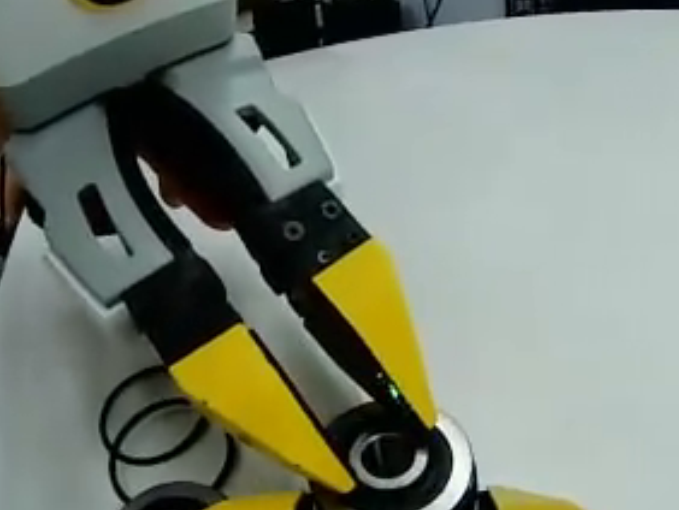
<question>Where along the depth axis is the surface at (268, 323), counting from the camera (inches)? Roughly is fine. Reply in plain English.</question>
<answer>It's roughly 8 inches from the lens.</answer>
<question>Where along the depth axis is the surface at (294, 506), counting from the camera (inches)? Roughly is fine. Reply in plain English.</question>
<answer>It's roughly 4 inches from the lens.</answer>
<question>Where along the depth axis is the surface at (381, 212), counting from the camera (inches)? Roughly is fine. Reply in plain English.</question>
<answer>It's roughly 10 inches from the lens.</answer>
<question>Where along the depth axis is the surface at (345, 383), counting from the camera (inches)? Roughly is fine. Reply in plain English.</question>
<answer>It's roughly 7 inches from the lens.</answer>
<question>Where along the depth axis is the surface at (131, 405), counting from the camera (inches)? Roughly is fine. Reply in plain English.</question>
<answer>It's roughly 7 inches from the lens.</answer>
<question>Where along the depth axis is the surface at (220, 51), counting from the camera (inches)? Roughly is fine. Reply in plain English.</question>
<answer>It's roughly 5 inches from the lens.</answer>
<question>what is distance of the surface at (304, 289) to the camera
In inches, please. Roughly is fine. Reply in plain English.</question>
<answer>5 inches.</answer>
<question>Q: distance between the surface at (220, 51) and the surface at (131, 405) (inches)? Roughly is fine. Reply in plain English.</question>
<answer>Roughly 5 inches.</answer>
